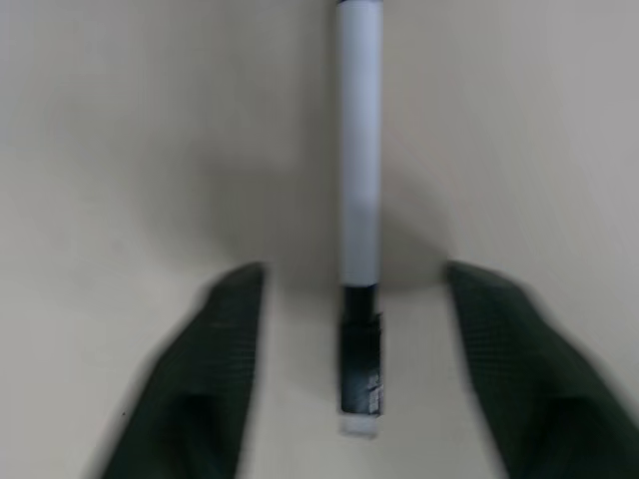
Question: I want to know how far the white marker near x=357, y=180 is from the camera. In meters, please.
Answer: around 0.09 m

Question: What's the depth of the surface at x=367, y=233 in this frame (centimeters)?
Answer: around 10 cm

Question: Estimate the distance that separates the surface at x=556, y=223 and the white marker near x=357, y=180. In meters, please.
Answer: around 0.05 m

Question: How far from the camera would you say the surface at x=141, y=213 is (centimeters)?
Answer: around 10 cm

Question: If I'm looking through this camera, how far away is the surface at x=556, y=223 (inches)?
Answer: around 4 in

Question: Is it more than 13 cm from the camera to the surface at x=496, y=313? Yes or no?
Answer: no

